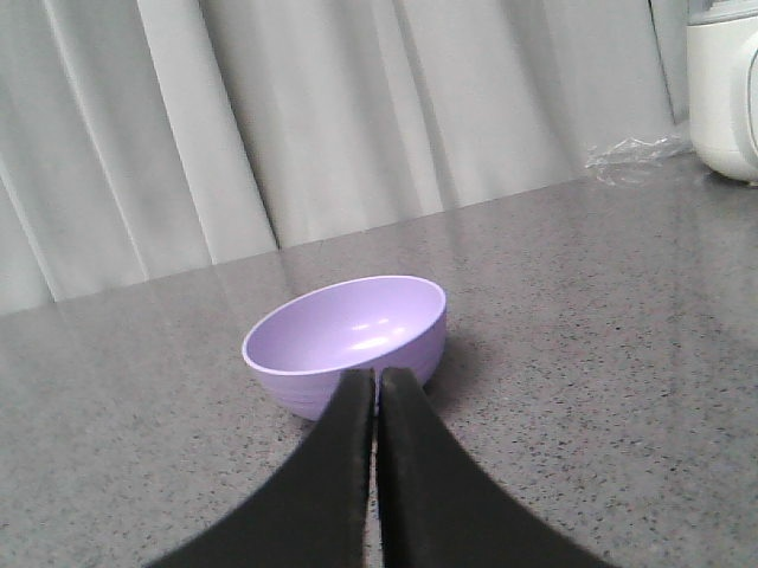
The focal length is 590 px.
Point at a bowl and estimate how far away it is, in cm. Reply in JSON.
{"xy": [347, 340], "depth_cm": 42.9}
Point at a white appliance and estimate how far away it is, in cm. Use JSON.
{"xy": [723, 82], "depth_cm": 56.0}
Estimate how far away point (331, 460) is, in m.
0.082
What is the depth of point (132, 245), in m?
0.832
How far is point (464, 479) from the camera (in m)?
0.079
